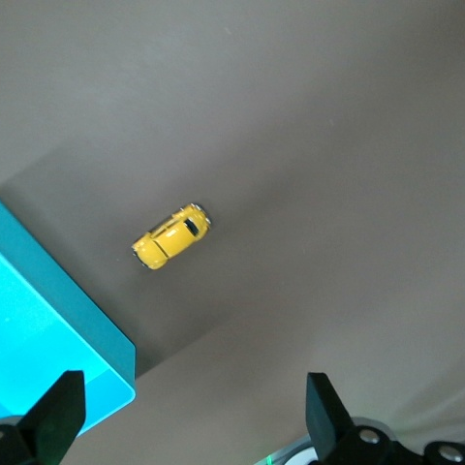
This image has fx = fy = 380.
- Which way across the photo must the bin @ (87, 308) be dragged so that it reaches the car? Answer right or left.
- Right.
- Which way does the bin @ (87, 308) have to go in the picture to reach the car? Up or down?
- Up.
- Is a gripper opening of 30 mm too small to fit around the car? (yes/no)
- Yes.
